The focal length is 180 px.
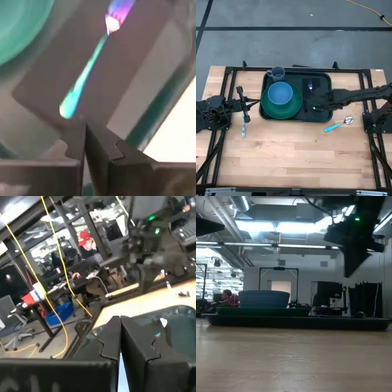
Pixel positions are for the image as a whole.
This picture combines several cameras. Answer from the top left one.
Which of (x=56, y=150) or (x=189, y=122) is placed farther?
(x=189, y=122)

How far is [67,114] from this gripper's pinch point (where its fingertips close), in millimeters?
117

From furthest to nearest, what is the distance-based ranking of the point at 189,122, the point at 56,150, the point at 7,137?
the point at 189,122
the point at 7,137
the point at 56,150

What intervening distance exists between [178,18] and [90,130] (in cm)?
26.8

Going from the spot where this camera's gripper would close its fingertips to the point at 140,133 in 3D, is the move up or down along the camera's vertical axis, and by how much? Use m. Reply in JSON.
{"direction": "down", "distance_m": 0.028}

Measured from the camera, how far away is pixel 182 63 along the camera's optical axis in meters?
0.275

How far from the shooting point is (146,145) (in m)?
0.229

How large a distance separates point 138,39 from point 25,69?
0.165m

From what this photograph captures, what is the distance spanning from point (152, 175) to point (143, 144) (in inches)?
7.91

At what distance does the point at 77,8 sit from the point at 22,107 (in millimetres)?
157

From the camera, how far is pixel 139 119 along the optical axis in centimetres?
24.9

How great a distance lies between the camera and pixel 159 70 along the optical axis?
26.7cm

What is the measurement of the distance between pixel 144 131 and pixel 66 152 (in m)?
0.192

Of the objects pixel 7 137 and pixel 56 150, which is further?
pixel 7 137

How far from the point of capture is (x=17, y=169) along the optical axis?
3.1 cm

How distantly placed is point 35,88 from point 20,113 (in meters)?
0.036

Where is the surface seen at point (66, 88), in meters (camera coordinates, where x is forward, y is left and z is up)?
(0.227, 0.042, 0.013)

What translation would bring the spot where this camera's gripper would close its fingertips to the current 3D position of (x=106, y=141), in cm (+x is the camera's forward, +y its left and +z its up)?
(-3.6, -1.2, 0.0)

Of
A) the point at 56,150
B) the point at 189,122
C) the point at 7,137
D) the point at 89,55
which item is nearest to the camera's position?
the point at 56,150

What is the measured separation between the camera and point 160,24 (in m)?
0.276

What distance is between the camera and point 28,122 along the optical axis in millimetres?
209

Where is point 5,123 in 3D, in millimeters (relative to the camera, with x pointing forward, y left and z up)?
(201, 114, -32)

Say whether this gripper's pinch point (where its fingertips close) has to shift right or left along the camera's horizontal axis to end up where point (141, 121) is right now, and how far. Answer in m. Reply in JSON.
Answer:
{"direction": "right", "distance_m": 0.065}

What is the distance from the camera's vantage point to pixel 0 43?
7.96 inches

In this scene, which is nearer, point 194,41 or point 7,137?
point 7,137

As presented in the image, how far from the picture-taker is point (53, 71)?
0.225 meters

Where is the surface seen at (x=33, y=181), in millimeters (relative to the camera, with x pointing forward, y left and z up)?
(32, 13, -16)
